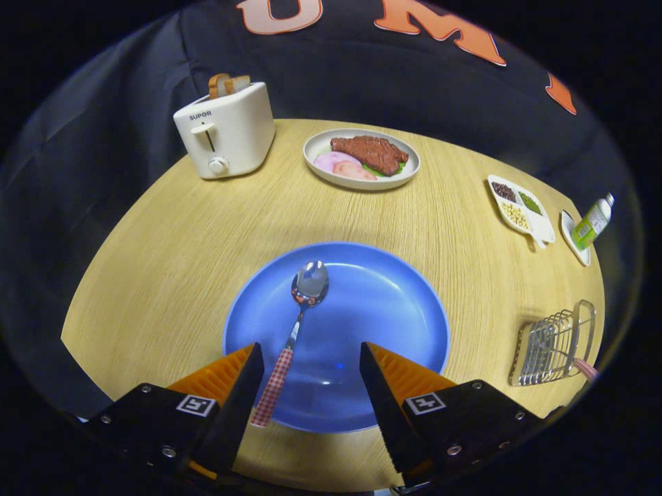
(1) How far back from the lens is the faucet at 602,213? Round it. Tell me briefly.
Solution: The camera can't see the faucet from here.
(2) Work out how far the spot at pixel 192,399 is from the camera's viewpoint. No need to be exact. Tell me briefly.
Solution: The depth at the spot at pixel 192,399 is 58 millimetres.
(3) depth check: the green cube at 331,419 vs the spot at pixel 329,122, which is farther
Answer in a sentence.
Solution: This image doesn't seem to have a green cube in it.
